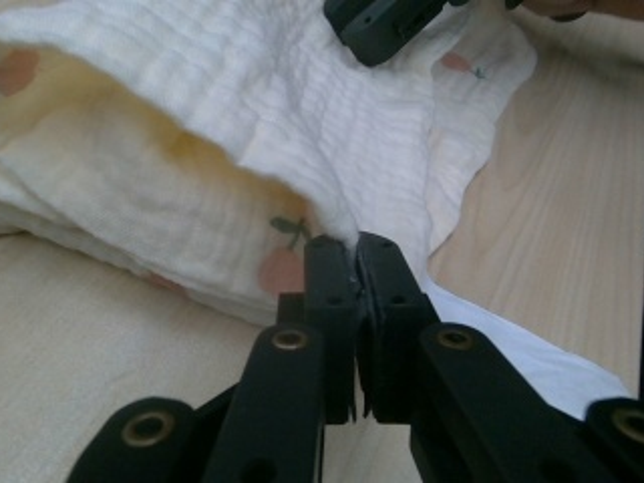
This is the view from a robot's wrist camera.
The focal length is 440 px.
### Based on this photo, what's the distance between the white muslin cloth at x=180, y=151 and the white strap at x=524, y=353? Answer in a sentence.
As the crow flies, the white muslin cloth at x=180, y=151 to the white strap at x=524, y=353 is 118 millimetres.

### How far off is the surface at x=558, y=53 from whoever took this picture? Answer in a sentence.
The estimated depth of the surface at x=558, y=53 from the camera is 266 millimetres.

### How far off is the white muslin cloth at x=180, y=151 from whoever took this picture? Answer in a sentence.
The distance from the camera to the white muslin cloth at x=180, y=151 is 96 millimetres.

### Of the two, the white strap at x=524, y=353 and the surface at x=598, y=202, which is closest to the camera? Answer in a sentence.
Depth-wise, of the white strap at x=524, y=353 and the surface at x=598, y=202, the nearer is the white strap at x=524, y=353.

### Please report the distance between the lens and the surface at x=31, y=91. Answer in a sentence.
The camera sees the surface at x=31, y=91 at a depth of 85 millimetres.

### What's the straight distance from the surface at x=475, y=312 over to the surface at x=151, y=145? Answer in a sentence.
The straight-line distance between the surface at x=475, y=312 and the surface at x=151, y=145 is 114 millimetres.

### Is the separation between the surface at x=544, y=31 and the camera under 400 millimetres? (yes/no)
Yes.

### What distance separates the surface at x=475, y=312 from the camera? Answer in a sentence.
The surface at x=475, y=312 appears at a camera distance of 149 millimetres.

